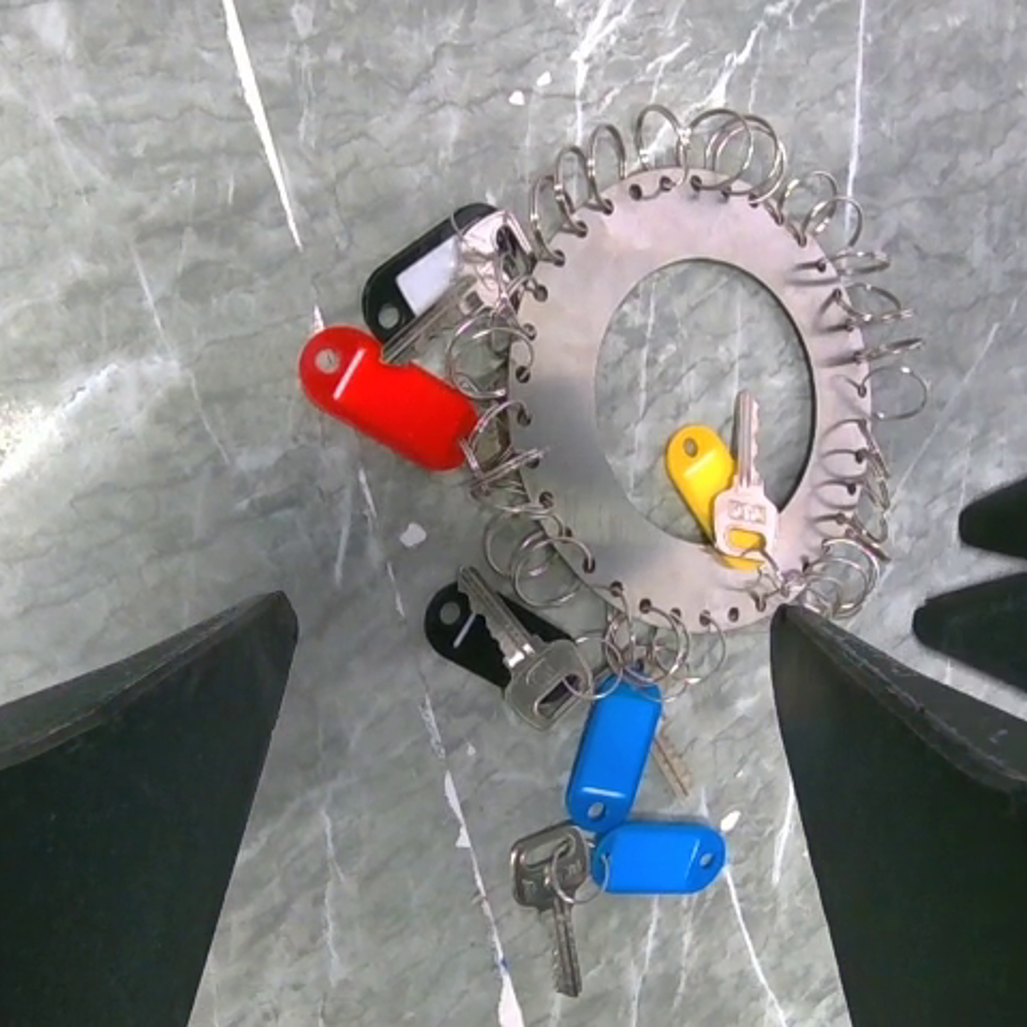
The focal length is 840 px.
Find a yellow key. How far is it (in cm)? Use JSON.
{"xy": [702, 469], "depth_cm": 25.5}
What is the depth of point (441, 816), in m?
0.225
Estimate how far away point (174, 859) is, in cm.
10.6
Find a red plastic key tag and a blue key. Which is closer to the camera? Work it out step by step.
Red plastic key tag: at (399, 405), depth ~ 20.7 cm
Blue key: at (645, 856), depth ~ 25.0 cm
Compare the depths: 20.7 < 25.0
Answer: red plastic key tag
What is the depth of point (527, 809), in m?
0.236
